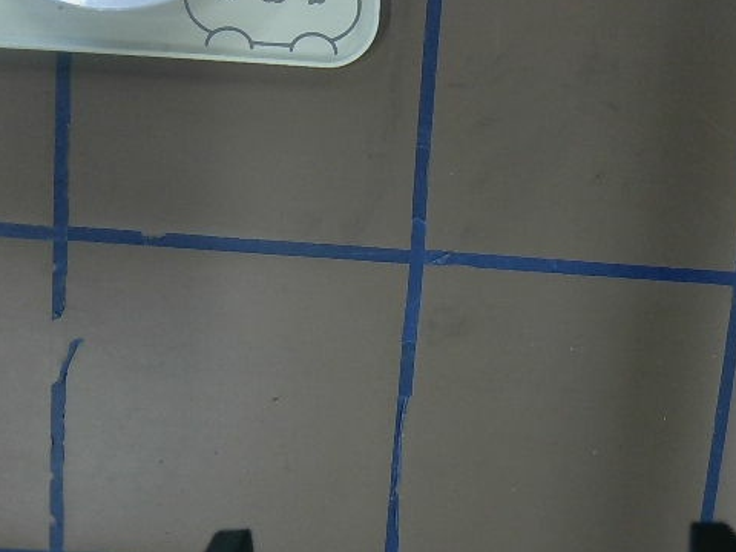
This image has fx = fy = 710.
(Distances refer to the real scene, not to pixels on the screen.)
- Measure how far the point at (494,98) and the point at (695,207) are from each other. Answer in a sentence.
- I'd say 6.5 inches.
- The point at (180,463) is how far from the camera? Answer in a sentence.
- It's about 20.5 inches away.
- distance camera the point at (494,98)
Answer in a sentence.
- Its depth is about 19.2 inches.
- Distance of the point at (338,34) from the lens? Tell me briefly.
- Around 19.0 inches.
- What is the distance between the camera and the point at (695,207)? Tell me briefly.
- Close to 19.6 inches.
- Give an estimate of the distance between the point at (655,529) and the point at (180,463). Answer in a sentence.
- That's roughly 14.1 inches.
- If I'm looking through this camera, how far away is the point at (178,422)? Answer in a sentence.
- That's 20.3 inches.
